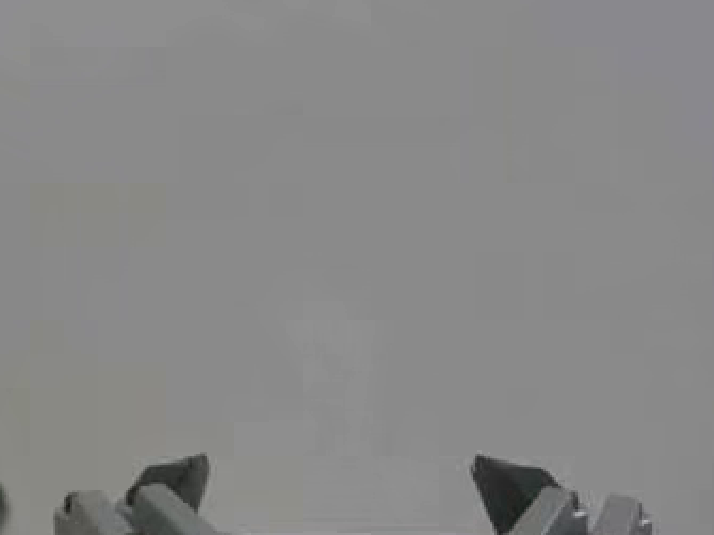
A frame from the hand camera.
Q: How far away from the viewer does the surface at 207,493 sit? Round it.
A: Approximately 0.52 meters
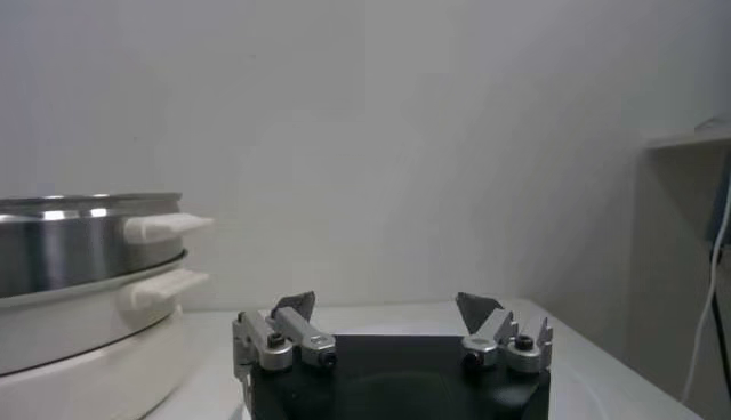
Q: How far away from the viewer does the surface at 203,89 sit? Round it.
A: Approximately 0.68 meters
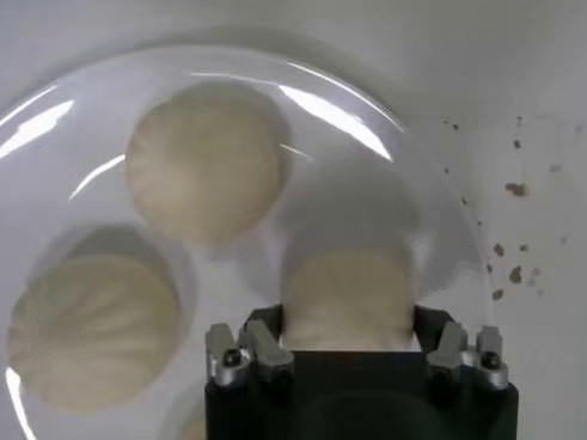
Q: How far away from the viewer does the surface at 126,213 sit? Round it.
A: Approximately 0.23 meters
